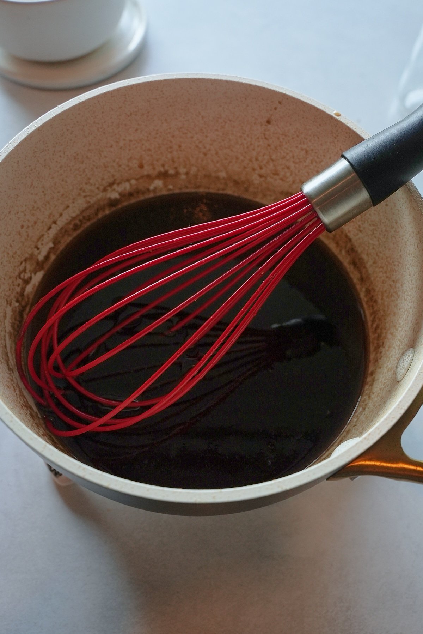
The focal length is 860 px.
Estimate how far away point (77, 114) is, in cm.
40.6
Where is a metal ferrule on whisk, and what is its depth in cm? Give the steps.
Position in the image: (337, 194)
Edges: (325, 169), (348, 221)
Size in pixels = sqrt((348 - 325)^2 + (221 - 169)^2) = 57 px
True size ≈ 2.4 cm
Distance from the camera = focal length * true size / size in pixels = 860 * 2.4 / 57 = 36.2 cm
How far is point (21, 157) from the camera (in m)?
0.39
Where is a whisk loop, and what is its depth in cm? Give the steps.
Position in the image: (167, 276)
Edges: (31, 392), (312, 210)
Size in pixels = sqrt((312 - 31)^2 + (392 - 210)^2) = 335 px
True size ≈ 15.6 cm
Distance from the camera = focal length * true size / size in pixels = 860 * 15.6 / 335 = 40.0 cm
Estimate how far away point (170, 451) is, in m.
0.40
